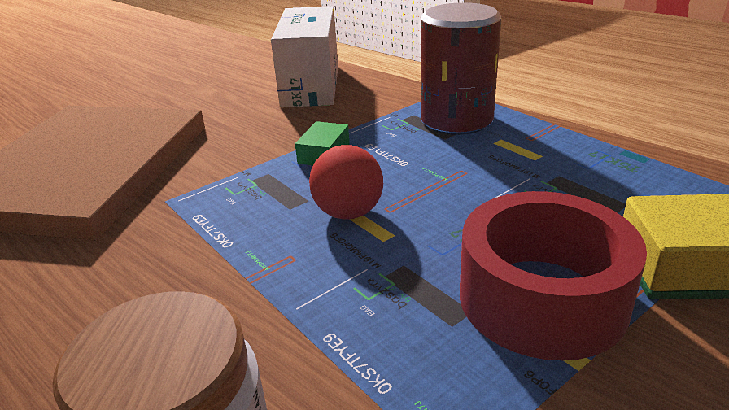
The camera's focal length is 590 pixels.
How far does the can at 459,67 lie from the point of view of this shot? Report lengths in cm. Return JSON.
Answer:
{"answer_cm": 53.4}
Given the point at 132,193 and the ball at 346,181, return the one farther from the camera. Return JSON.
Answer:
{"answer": "point at 132,193"}
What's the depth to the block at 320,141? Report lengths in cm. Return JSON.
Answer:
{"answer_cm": 53.1}
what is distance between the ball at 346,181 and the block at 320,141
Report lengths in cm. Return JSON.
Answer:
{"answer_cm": 11.9}
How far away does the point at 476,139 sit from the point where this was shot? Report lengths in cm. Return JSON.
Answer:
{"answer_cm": 56.4}
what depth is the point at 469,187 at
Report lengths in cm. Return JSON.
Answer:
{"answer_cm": 49.1}
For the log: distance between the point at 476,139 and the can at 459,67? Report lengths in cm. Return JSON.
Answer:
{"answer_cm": 7.3}
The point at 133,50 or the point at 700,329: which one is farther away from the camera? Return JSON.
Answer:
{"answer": "point at 133,50"}
